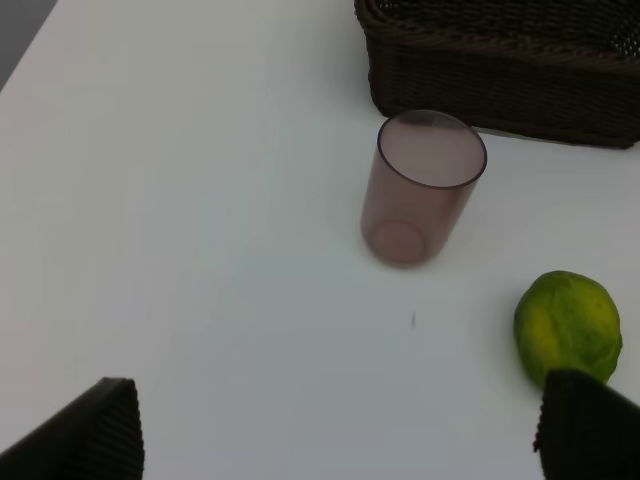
1. To centre the dark brown basket near column 543, row 69, which direction would be productive to pan, right or left?
right
2. Of the left or right border of the picture, which does the dark brown basket near column 543, row 69 sit away from?
left
3. If the mauve cup were shoved straight away from the green fruit near column 567, row 319, which way would it slide in the camera's view, left or right?
left
4. From the viewpoint of someone facing the lens, which side is the green fruit near column 567, row 319 on when compared to the mauve cup, left or right?
left
